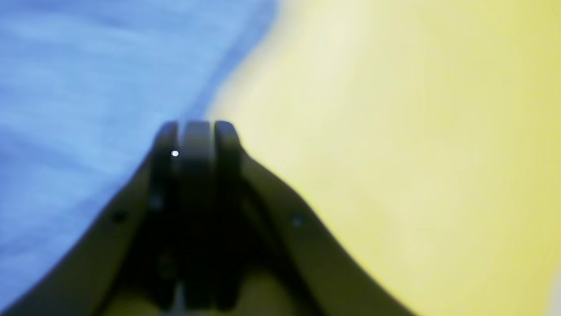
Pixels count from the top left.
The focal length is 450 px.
Please report the distance between the lens and the point at column 460, row 46. [centimetres] 27.6 cm.
How far away from the viewer does the point at column 35, row 76 sit? [centimetres] 18.3 cm.
Distance from the point at column 35, row 76 to the point at column 54, row 133? [centimetres] 2.6 cm.
What margin of depth does the point at column 54, row 133 have over the point at column 39, row 305? [centimetres] 13.0 cm.
